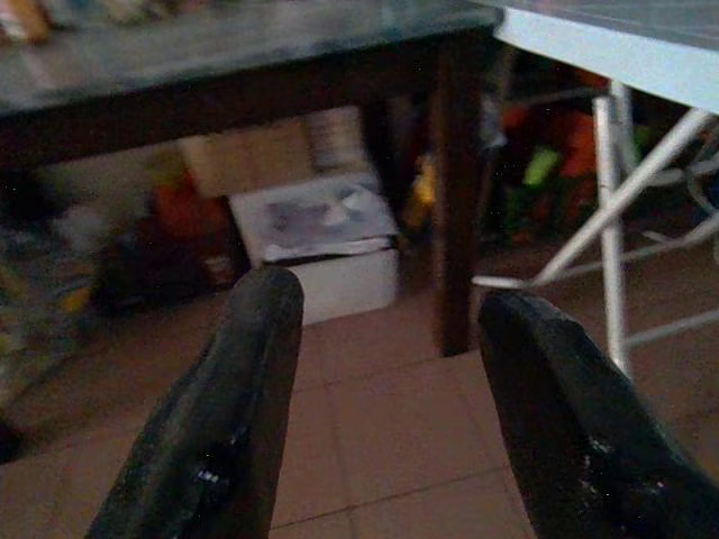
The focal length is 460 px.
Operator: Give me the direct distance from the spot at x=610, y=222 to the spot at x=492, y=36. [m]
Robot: 0.386m.
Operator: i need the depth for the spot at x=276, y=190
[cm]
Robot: 113.2cm.
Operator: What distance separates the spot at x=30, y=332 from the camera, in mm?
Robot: 1047mm.
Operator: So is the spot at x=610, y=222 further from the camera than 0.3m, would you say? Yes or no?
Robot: Yes.
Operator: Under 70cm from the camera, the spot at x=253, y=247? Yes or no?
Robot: No.
